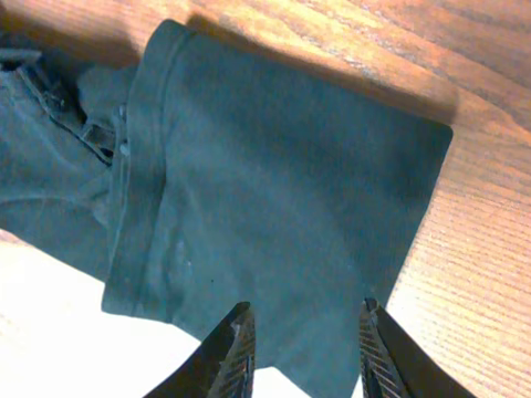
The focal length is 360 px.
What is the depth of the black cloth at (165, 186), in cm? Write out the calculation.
Actual size ≈ 18.1 cm
Endpoints: (117, 313), (220, 43)
Apparent size = √((220 − 117)² + (313 − 43)²) = 289 px
Depth = focal length × actual size / apparent size = 360 × 18.1 / 289 = 22.5 cm
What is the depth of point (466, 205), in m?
0.202
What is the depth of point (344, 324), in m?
0.217
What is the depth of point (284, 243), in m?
0.213
